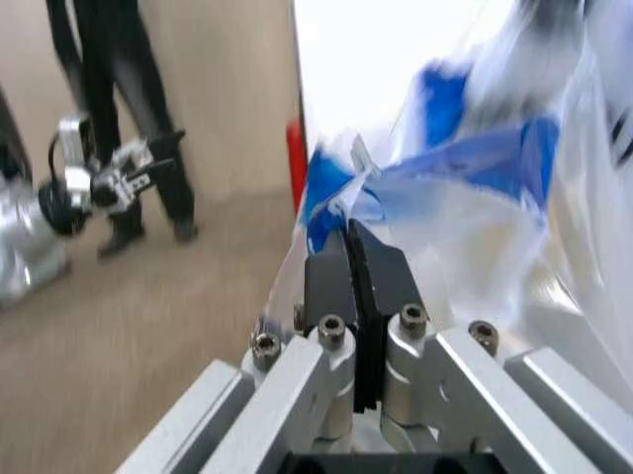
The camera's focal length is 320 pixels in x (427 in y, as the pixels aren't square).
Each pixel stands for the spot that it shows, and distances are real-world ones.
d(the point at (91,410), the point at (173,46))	157 cm
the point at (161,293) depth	122 cm
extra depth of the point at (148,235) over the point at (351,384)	163 cm
